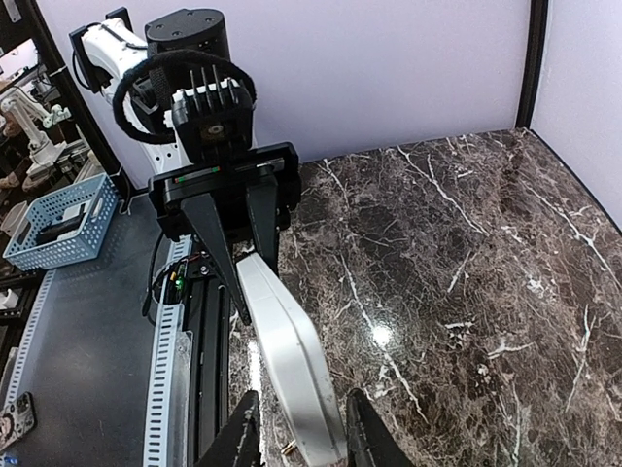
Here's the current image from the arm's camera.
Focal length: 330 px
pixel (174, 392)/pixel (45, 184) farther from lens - pixel (45, 184)
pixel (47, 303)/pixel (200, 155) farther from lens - pixel (47, 303)
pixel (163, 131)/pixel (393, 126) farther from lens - pixel (393, 126)
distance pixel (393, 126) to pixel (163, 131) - 0.564 meters
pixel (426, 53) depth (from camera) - 0.590 meters
